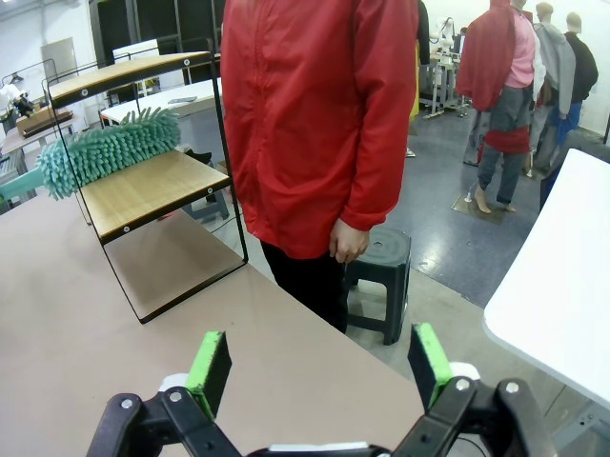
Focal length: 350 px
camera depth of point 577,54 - 7 feet.
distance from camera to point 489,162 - 7 feet.
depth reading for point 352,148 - 2 feet.
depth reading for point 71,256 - 2 feet.
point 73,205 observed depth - 3 feet.
